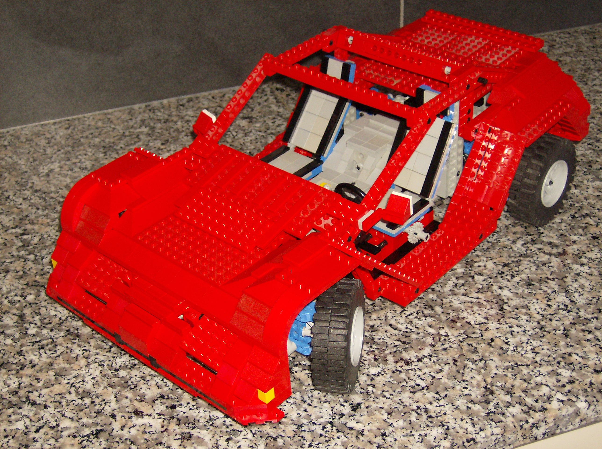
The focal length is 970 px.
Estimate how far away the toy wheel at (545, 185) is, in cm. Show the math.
Edge pixels: (559, 137), (526, 222)
Real size ≈ 8.3 cm
Size in pixels = √((559 − 526)² + (222 − 137)²) = 91 px
Distance = focal length × real size ÷ size in pixels = 970 × 8.3 ÷ 91 = 88.5 cm
